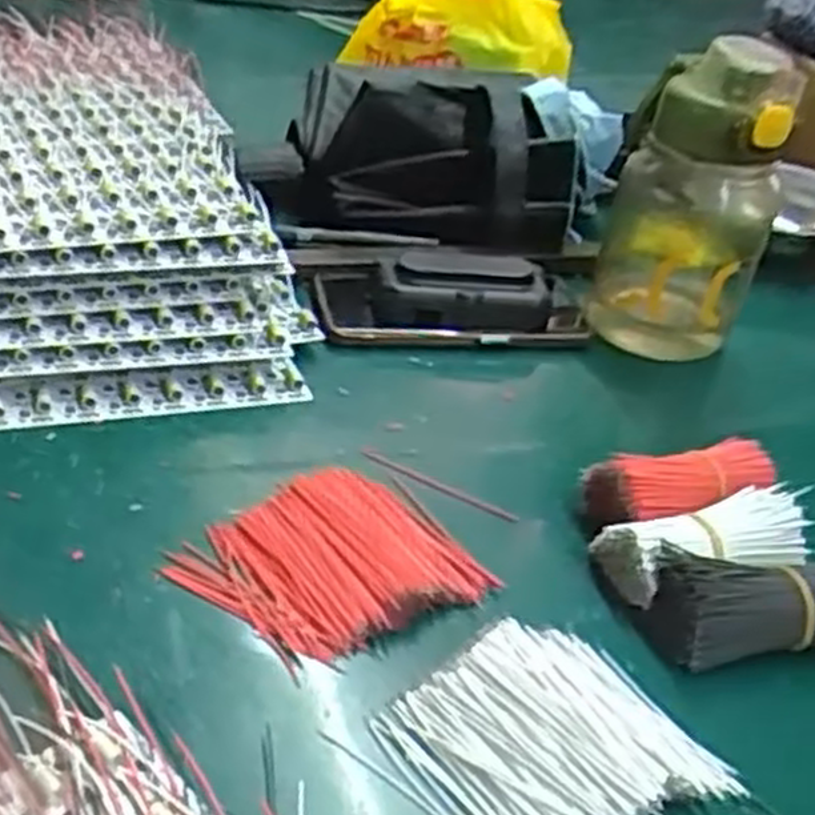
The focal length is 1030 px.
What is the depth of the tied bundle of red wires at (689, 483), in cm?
48.4
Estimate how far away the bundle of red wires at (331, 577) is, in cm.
44.1
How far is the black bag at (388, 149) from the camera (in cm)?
70.3
